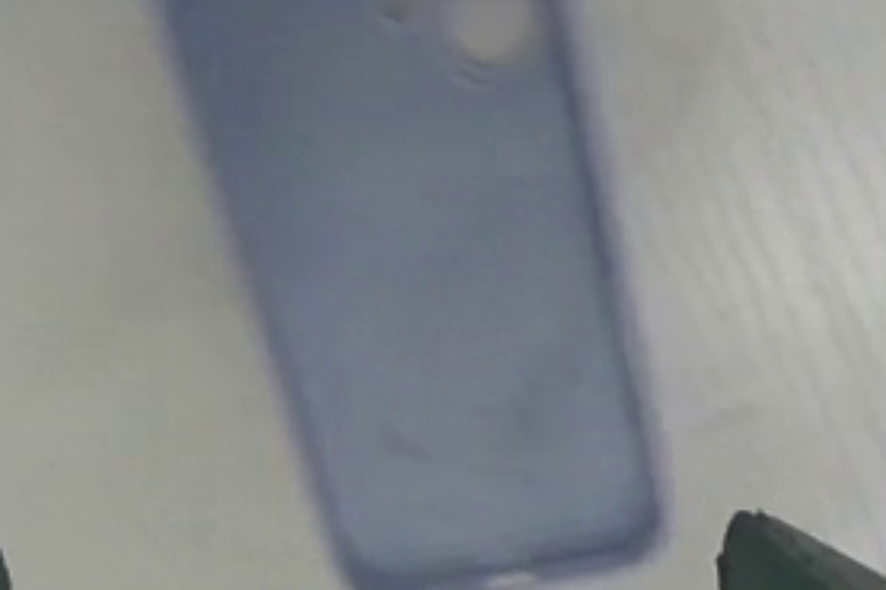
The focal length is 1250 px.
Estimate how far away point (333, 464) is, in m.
0.273
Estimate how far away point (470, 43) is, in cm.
22.9
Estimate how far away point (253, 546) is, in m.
0.288
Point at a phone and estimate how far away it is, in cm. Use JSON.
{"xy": [374, 52], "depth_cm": 23.1}
